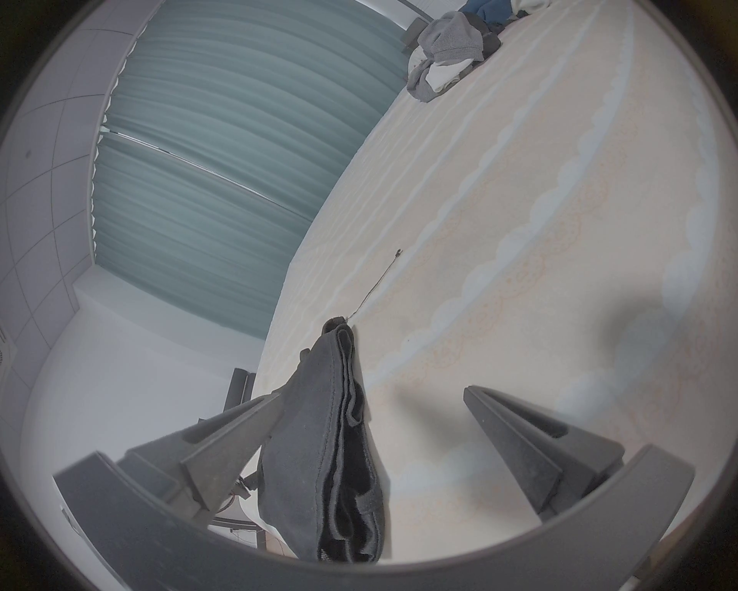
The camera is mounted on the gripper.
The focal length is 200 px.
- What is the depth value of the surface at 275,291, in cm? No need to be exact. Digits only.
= 191
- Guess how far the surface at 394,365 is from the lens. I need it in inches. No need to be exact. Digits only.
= 5
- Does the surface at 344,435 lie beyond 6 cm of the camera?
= Yes.
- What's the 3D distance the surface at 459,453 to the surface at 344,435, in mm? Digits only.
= 81
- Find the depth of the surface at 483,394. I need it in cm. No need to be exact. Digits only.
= 7
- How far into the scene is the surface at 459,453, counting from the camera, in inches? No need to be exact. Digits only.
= 3
